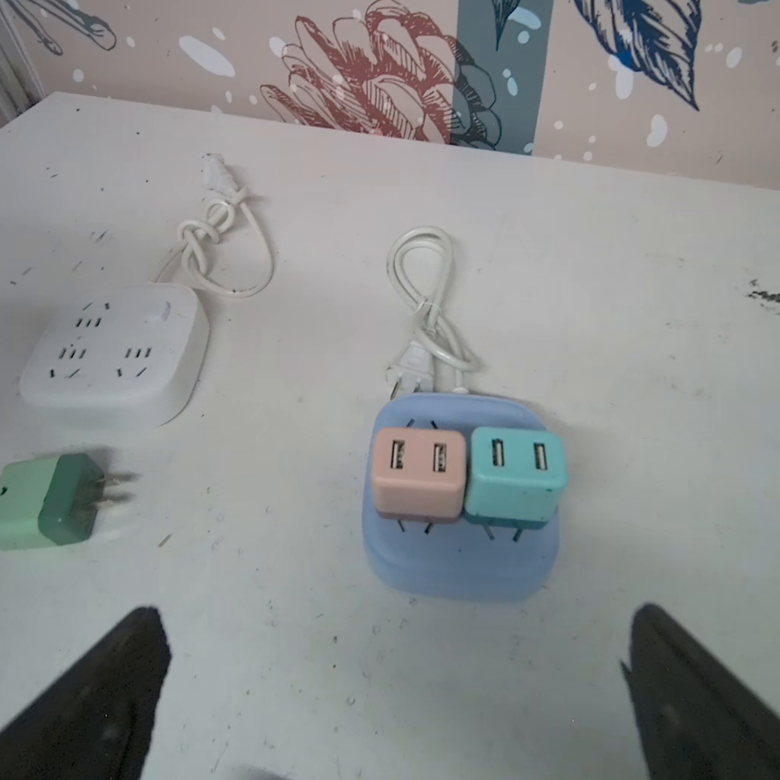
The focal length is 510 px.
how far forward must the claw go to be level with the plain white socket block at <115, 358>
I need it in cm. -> About 21.7 cm
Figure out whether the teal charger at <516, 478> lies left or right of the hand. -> Right
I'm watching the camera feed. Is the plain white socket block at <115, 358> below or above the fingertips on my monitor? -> Above
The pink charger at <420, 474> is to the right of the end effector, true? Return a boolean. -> True
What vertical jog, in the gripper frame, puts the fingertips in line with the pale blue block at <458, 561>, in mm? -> Down 105 mm
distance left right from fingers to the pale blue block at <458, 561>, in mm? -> Right 30 mm
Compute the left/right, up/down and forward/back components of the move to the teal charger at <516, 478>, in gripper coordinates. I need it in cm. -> Right 5.2 cm; down 5.6 cm; forward 10.3 cm
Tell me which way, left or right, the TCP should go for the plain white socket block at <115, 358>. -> Left
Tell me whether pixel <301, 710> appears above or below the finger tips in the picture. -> Below
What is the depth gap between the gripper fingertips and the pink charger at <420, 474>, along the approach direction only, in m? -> About 0.104 m
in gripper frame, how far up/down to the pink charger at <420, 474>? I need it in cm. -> Down 5.5 cm
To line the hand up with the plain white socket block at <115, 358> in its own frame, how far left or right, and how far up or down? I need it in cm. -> Left 17.3 cm; down 6.4 cm
